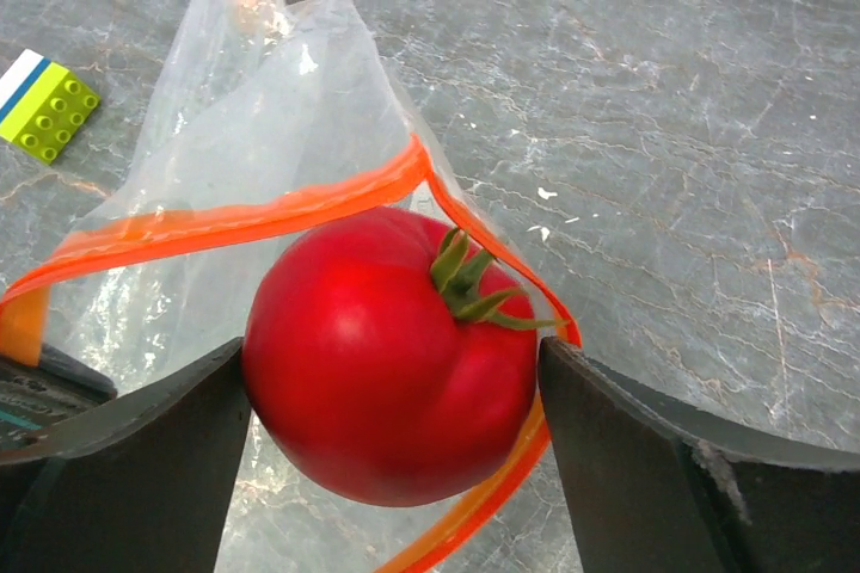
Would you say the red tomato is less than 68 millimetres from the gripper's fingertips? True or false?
true
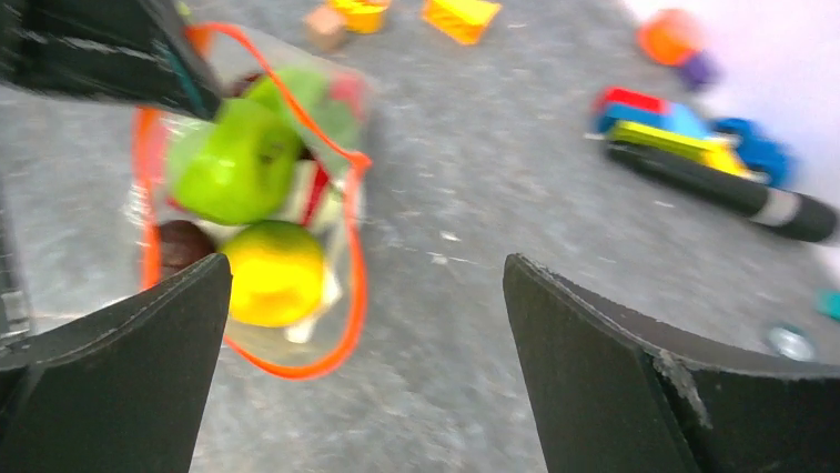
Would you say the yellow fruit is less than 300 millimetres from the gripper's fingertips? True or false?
true
